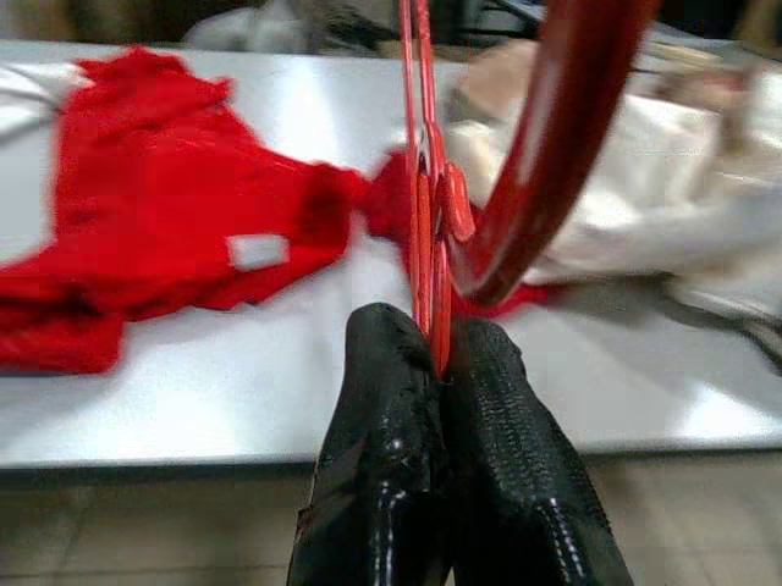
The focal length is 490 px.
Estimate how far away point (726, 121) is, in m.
0.30
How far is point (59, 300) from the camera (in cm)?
22.3
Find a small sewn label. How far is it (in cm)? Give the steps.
Position in the image: (257, 250)
Edge pixels: (230, 254), (287, 250)
Apparent size = sqrt((287 - 230)^2 + (254 - 250)^2) = 57 px
Physical size: about 3.1 cm
Depth = focal length * physical size / apparent size = 490 * 3.1 / 57 = 26.6 cm
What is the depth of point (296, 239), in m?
0.30
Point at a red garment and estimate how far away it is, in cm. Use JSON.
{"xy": [164, 176], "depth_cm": 32.4}
